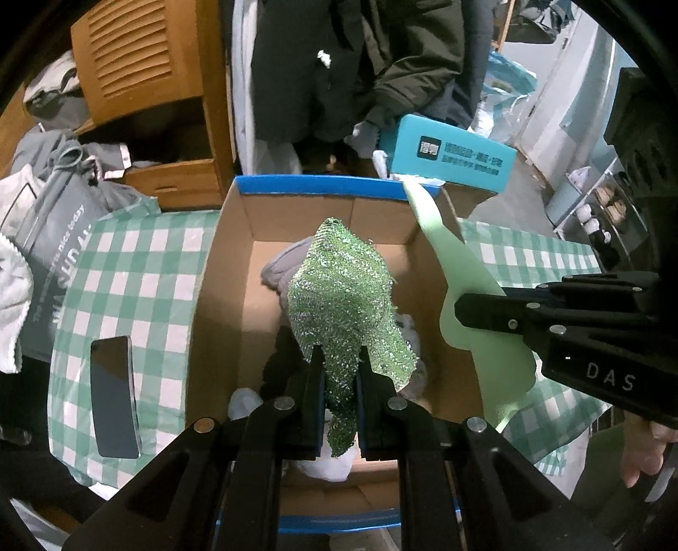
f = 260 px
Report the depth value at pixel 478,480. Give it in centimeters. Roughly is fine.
I'd say 5 cm.

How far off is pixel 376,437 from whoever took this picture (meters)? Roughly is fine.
Pixel 376,437 sits about 0.07 m away.

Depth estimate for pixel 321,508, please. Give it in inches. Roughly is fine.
Looks like 6 in.

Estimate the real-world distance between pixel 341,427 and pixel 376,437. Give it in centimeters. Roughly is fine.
My estimate is 4 cm.

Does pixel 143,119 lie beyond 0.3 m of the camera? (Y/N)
Y

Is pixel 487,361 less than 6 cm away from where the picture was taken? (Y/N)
N

